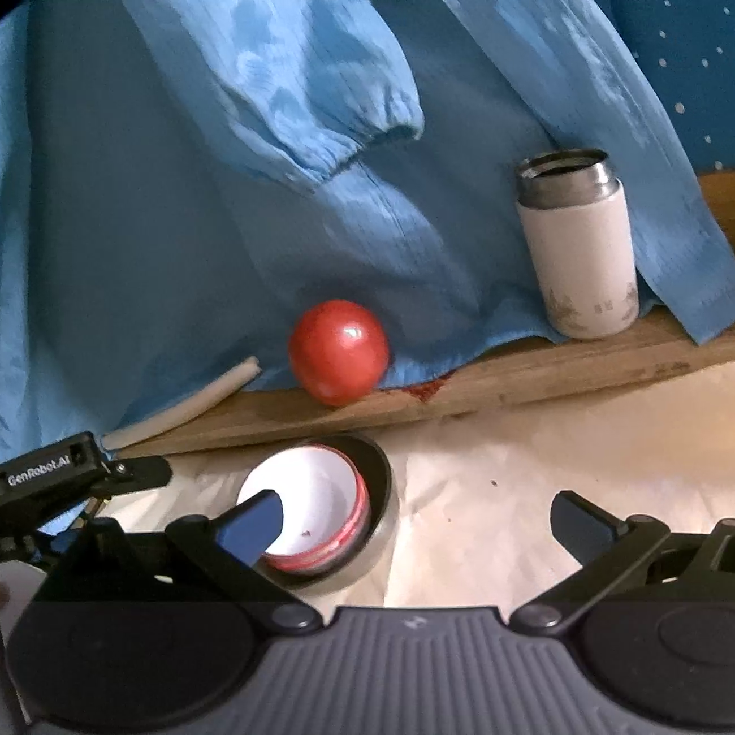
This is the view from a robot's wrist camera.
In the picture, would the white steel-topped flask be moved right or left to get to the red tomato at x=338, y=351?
left
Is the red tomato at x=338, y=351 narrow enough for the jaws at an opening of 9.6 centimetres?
yes
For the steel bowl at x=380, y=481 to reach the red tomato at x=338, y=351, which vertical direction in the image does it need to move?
up
